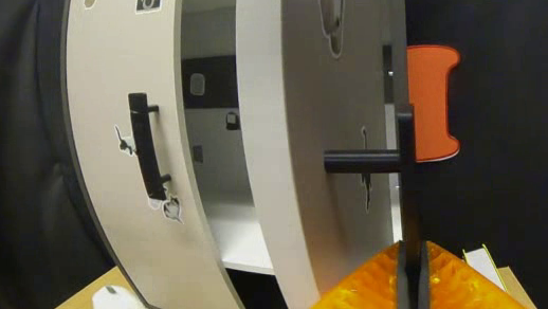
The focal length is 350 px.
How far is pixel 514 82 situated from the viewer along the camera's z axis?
314 millimetres

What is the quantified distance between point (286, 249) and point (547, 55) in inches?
15.79

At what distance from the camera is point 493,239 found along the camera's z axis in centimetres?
37.4

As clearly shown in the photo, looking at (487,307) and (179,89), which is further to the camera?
(179,89)

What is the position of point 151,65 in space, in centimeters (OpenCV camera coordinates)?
(-8.2, -5.7, 20.3)

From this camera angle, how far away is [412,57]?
336 mm

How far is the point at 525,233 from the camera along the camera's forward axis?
357 mm

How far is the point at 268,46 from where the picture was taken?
3.66 inches

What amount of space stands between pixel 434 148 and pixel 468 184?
0.07 metres

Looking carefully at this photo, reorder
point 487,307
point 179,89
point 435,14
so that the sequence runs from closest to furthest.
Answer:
point 487,307 → point 179,89 → point 435,14

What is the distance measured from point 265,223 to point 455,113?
1.067 feet

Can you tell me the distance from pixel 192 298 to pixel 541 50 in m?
0.48

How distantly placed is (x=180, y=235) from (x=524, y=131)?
38.8 cm

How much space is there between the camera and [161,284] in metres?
0.28

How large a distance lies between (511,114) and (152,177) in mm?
380

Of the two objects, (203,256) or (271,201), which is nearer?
(271,201)

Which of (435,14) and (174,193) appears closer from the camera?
(174,193)

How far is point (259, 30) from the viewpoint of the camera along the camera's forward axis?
92 millimetres

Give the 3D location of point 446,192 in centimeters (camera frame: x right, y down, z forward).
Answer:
(20.6, 5.9, 37.7)

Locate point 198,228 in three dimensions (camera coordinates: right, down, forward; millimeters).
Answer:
(-55, 57, 228)

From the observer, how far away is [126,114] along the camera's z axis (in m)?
0.22

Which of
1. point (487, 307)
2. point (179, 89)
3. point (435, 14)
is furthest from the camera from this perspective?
point (435, 14)

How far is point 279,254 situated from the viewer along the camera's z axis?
115 mm
